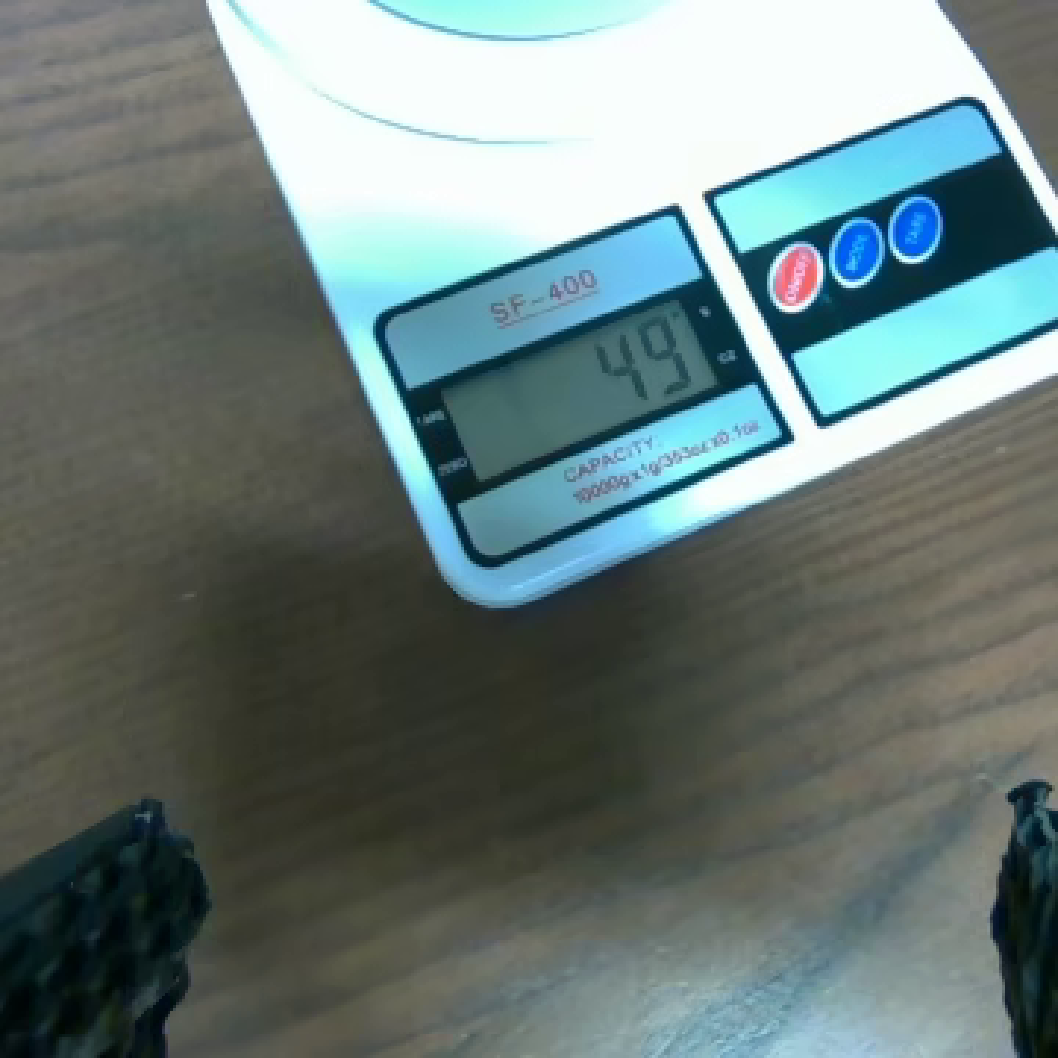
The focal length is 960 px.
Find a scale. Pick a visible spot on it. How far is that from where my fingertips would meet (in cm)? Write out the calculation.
Where the fingertips would meet: pixel (590, 868), depth ≈ 9.5 cm
Scale: pixel (689, 233), depth ≈ 19.8 cm
Ahead = object depth - fingertip depth = 19.8 - 9.5 = 10.3 cm
Right of the fingertips ≈ 1.9 cm
Down from the fingertips ≈ -9.5 cm
Distance = √(ahead² + right² + down²) = √(10.3² + 1.9² + (-9.5)²) = 14.1 cm
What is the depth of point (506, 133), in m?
0.197
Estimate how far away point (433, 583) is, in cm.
19.4
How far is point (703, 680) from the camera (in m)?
0.190
